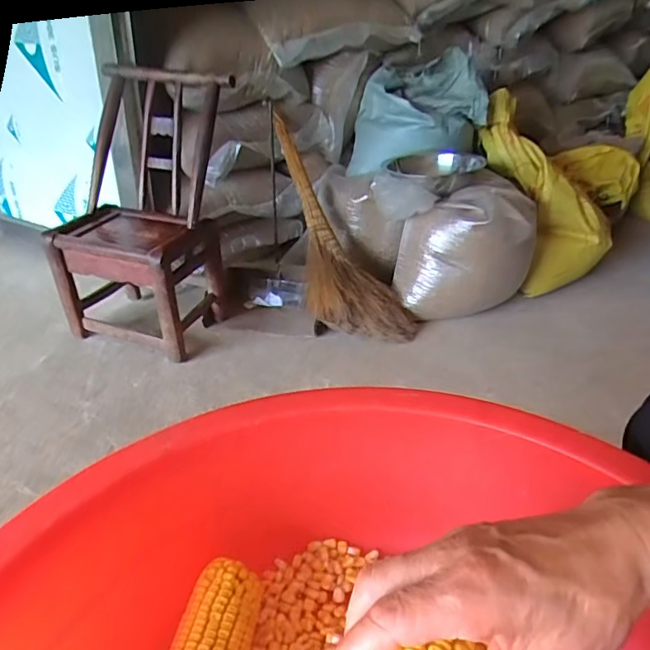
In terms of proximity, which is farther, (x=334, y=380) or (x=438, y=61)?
(x=438, y=61)

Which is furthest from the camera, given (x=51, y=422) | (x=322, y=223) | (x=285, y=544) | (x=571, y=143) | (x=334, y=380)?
(x=571, y=143)

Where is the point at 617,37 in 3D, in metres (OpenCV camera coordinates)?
(1.253, -1.232, 2.236)

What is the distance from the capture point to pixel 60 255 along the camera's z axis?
4.108ft

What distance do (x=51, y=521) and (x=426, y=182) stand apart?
1.192m

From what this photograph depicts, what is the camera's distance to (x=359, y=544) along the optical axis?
0.458 meters

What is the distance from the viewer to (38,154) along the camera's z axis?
1.646m

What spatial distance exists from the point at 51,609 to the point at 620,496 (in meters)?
0.352

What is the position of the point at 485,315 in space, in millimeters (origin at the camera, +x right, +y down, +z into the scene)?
(467, -28, 1518)

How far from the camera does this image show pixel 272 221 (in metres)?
1.625

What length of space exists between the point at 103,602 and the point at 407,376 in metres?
1.043

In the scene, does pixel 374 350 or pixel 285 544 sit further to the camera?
pixel 374 350

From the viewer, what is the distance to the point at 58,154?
5.279 feet

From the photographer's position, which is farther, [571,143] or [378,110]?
[571,143]

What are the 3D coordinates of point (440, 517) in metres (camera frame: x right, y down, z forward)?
(0.099, 0.165, 0.448)

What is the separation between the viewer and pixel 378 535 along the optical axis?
0.456m

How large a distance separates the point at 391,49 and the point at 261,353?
977 mm

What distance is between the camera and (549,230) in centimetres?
155.5

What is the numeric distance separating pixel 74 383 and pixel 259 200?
80.0 cm

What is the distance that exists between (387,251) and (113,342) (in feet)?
2.664

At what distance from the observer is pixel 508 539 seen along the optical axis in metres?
0.250

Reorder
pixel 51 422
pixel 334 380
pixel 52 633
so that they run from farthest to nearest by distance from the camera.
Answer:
1. pixel 334 380
2. pixel 51 422
3. pixel 52 633

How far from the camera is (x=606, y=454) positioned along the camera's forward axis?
37.3cm
